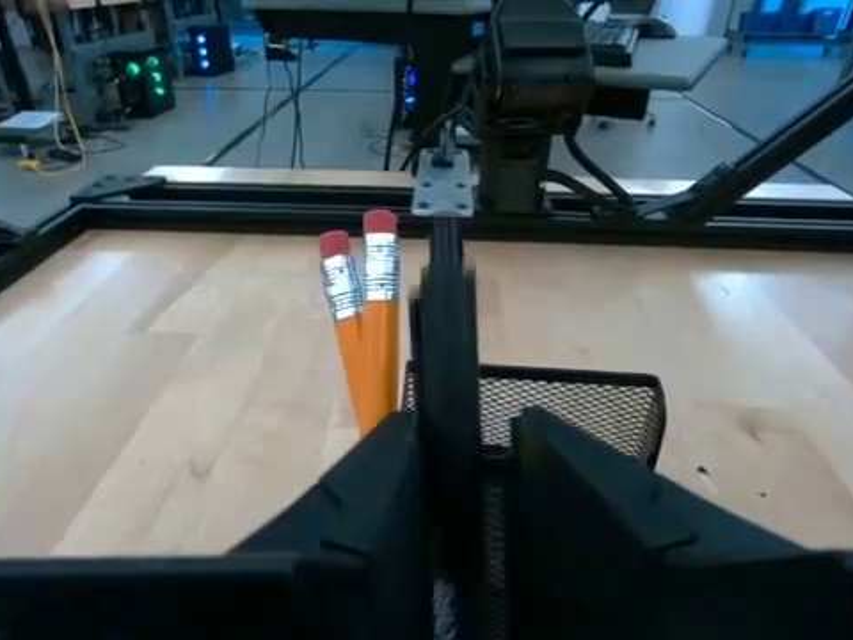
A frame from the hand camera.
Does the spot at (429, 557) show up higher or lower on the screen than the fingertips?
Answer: Lower.
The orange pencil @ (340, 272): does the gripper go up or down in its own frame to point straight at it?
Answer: Up.
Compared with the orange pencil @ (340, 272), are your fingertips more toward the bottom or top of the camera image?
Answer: Bottom.
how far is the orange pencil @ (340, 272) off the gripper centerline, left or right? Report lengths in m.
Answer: 0.025 m to the left.
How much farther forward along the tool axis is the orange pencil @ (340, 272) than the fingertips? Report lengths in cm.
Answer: 2.0 cm.
